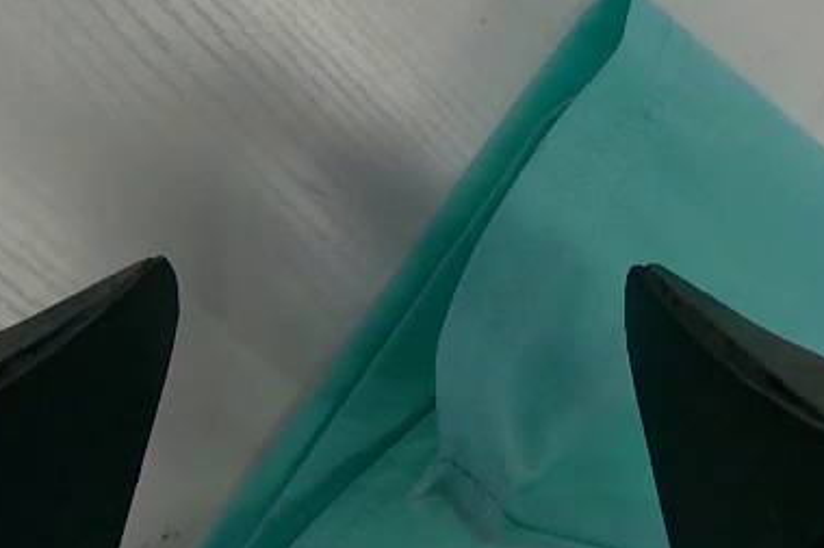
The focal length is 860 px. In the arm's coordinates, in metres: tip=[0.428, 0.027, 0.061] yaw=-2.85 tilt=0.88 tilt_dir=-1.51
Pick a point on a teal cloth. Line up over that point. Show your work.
Teal cloth: at (447, 527)
Where the gripper would land: (360, 251)
Gap right in the image ≈ 0.020 m
Gap up in the image ≈ -0.065 m
Image right, in the arm's axes = (cos(yaw), sin(yaw)) = (cos(-2.85), sin(-2.85)) = (-0.958, -0.287)
Image up, in the arm's axes = (-sin(yaw), cos(yaw)) = (0.287, -0.958)
Move = gap right · image right + gap up · image up = 0.020 · (-0.958, -0.287) + (-0.065) · (0.287, -0.958) = (-0.038, 0.057) m
New position = tip + move = (0.428, 0.027) + (-0.038, 0.057) = (0.390, 0.084) m
Length of the move = √((-0.038)² + 0.057²) = 0.069 m
Lined up before the move (within 0.02 m)? 0.069 ≥ 0.02, so no
